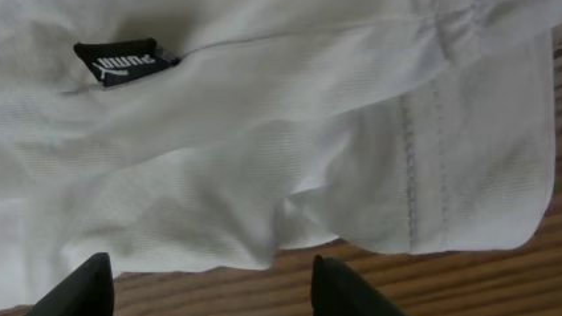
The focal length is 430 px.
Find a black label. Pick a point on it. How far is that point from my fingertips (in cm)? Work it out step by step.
Where the fingertips would meet: at (221, 275), depth ≈ 9.5 cm
Black label: at (122, 61), depth ≈ 10.0 cm
Forward = object depth − fingertip depth = 10.0 − 9.5 = 0.5 cm
Right of the fingertips ≈ -2.3 cm
Down from the fingertips ≈ -4.8 cm
Total distance = √(forward² + right² + down²) = √(0.5² + (-2.3)² + (-4.8)²) = 5.3 cm
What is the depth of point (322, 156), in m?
0.11
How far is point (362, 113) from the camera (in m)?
0.10
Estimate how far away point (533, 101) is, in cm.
9.9
